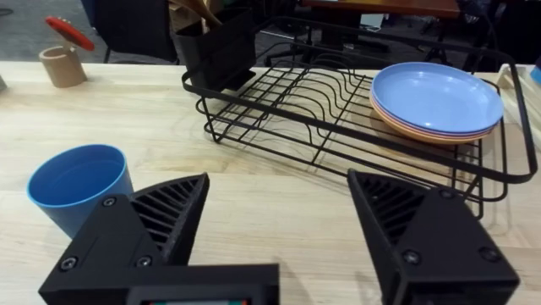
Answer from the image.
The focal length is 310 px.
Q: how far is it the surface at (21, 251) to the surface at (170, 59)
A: 1.421m.
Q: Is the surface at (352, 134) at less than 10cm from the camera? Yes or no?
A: No.
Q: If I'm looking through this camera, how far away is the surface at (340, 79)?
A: 0.601m.
